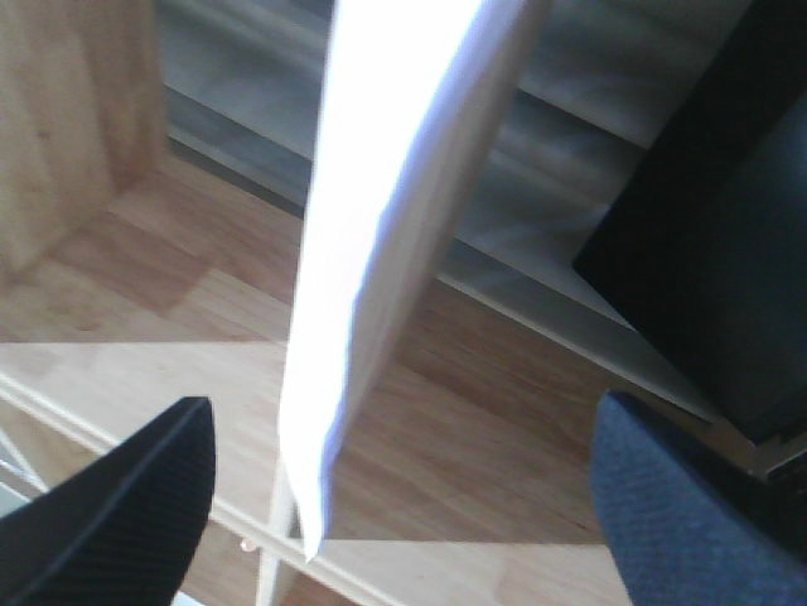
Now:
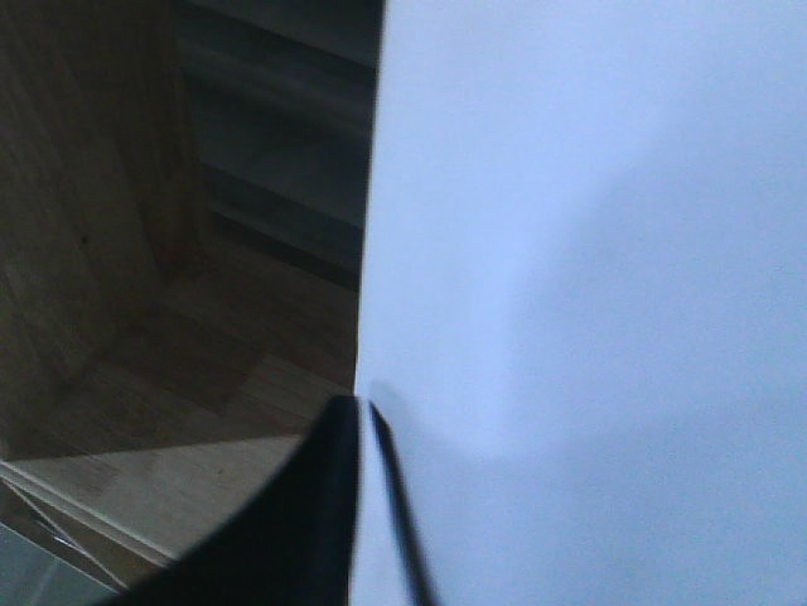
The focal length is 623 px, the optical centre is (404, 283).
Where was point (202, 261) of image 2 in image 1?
[155, 177]
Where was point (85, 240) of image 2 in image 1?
[43, 134]
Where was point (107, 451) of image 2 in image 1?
[51, 340]
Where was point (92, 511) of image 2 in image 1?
[33, 394]
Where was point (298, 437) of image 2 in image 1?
[239, 344]
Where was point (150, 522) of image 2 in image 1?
[90, 406]
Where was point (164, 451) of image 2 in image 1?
[107, 345]
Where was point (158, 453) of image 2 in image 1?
[101, 347]
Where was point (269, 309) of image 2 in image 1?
[218, 228]
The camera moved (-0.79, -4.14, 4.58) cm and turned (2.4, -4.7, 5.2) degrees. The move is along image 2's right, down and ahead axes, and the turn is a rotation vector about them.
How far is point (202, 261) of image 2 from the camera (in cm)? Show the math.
Match in image 1: (155, 177)
Lens distortion: small
Corrected for the turn = (155, 177) rotated by (-2.4, 4.7, -5.2) degrees = (207, 226)
Parallax in y = 226 - 261 = -35 px
Pixels from centre = 226 - 283 = -57 px
Depth = (focal length × move down - pixels from centre × move ahead) / parallax = (623 × (-4.14) - (-57) × 4.58) / (-35) = (-2579.22 - (-261.06)) / (-35) = -2318.16 / (-35) = 66.2 cm
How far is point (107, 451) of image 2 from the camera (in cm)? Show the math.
Match in image 1: (51, 340)
Lens distortion: small
Corrected for the turn = (51, 340) rotated by (-2.4, 4.7, -5.2) degrees = (121, 392)
Parallax in y = 392 - 451 = -59 px
Pixels from centre = 392 - 283 = 109 px
Depth = (focal length × move down - pixels from centre × move ahead) / parallax = (623 × (-4.14) - 109 × 4.58) / (-59) = (-2579.22 - 499.22) / (-59) = -3078.44 / (-59) = 52.2 cm
